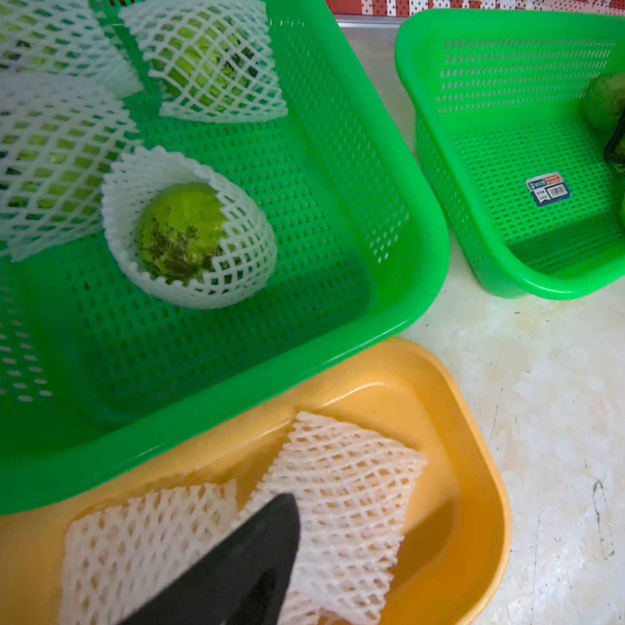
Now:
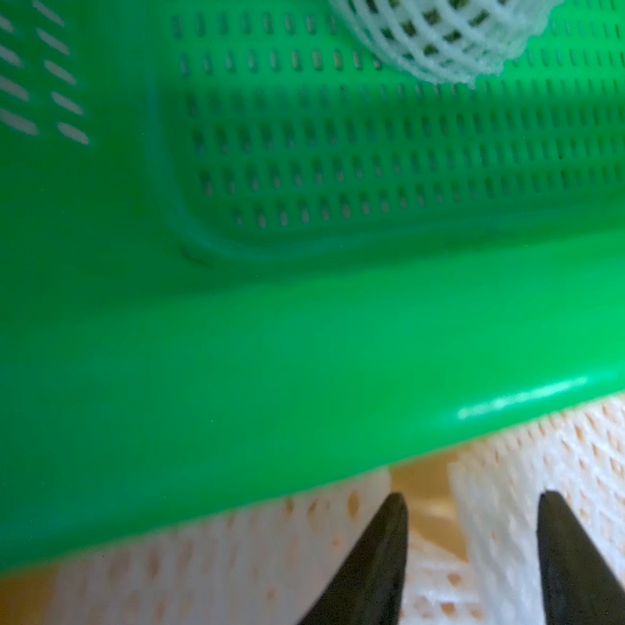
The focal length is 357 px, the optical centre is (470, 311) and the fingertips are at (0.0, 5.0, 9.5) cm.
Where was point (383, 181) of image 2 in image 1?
[212, 356]
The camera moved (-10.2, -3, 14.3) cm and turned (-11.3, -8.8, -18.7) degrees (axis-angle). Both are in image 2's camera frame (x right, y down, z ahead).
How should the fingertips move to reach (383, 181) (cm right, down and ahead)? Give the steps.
Same point in image 1: (212, 356)
Lens distortion: small
Without the rotation = (212, 356) rotated by (11.3, 8.8, 18.7) degrees = (294, 215)
Parallax in x = 294 - 383 = -89 px
Pixels from centre = 294 - 470 = -176 px
Depth = (focal length · move right - pixels from centre · move ahead) / parallax = (357 · (-10.2) - (-176) · 14.3) / (-89) = (-3641.4 - (-2516.8)) / (-89) = -1124.6 / (-89) = 12.6 cm
Right of the camera ≈ -3.1 cm
Down from the camera ≈ -4.3 cm
From the fingertips = (right, down, depth) - fingertips = (-3.1, -4.3, 12.6) - (0.0, 5.0, 9.5) = (-3.1, -9.3, 3.1) cm
Is that point where the fingertips would close? no
